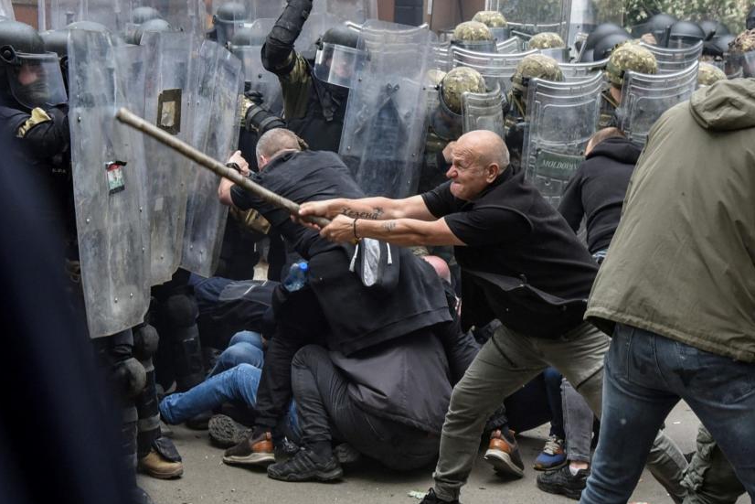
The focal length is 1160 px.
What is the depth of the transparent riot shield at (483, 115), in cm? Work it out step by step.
Edges: (498, 87), (498, 135)
Real size ~ 26.9 cm
Size in the image = 135 - 87 = 48 px
Depth = focal length * real size / size in the image = 1160 * 26.9 / 48 = 650.1 cm
